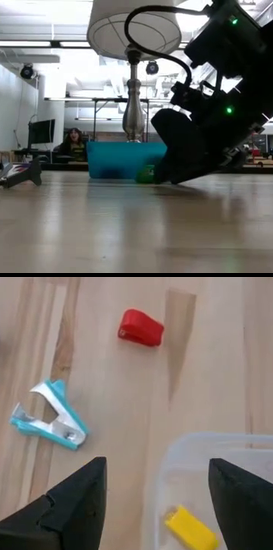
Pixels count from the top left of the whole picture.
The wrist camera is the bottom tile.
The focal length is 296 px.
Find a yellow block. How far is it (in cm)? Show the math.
Pixel: (190, 531)
Opposite edges: (182, 544), (201, 521)
Size in pixels = √((201 - 182)² + (544 - 521)²) = 30 px
True size ≈ 2.2 cm
Depth = focal length · true size / size in pixels = 296 · 2.2 / 30 = 21.7 cm
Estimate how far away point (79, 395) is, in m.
0.249
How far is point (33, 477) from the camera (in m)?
0.227
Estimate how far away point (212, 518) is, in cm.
24.2
